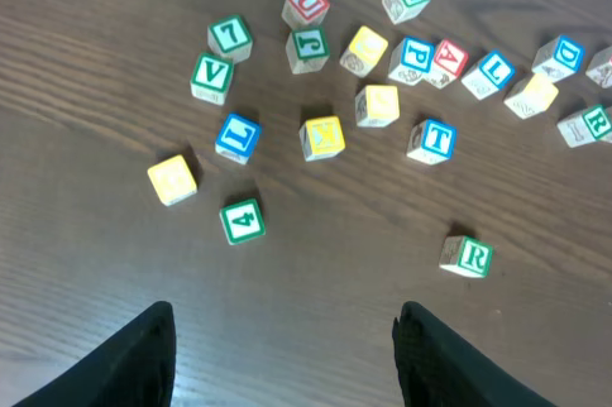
How far is the green cube near (242, 218) from me, looking through this camera, in inches?
I'd say 13.1 in.
Would you mind estimating how wide the yellow cube near (171, 178) is, in inches?
I'd estimate 1.2 in.
width check, the green cube near (242, 218) vs 0.6 in: is it wider
Yes.
